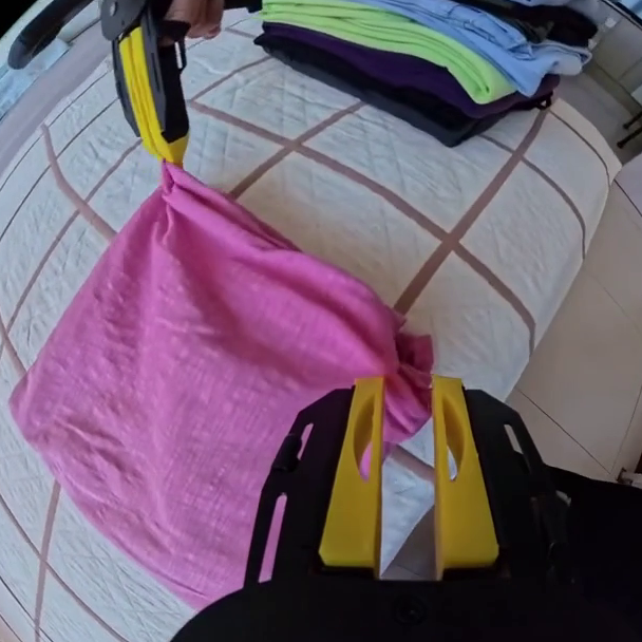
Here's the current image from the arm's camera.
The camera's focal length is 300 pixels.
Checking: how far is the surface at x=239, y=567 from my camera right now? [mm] Maybe 189 mm.
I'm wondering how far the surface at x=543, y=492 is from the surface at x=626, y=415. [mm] Somewhere around 1461 mm.
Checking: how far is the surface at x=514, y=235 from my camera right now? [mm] 290 mm, roughly.
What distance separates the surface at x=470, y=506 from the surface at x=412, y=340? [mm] Approximately 188 mm.
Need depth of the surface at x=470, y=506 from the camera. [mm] Roughly 58 mm from the viewpoint.
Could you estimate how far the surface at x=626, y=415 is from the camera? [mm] The camera is 766 mm from the surface at x=626, y=415.
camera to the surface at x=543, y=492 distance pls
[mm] I'd say 54 mm.
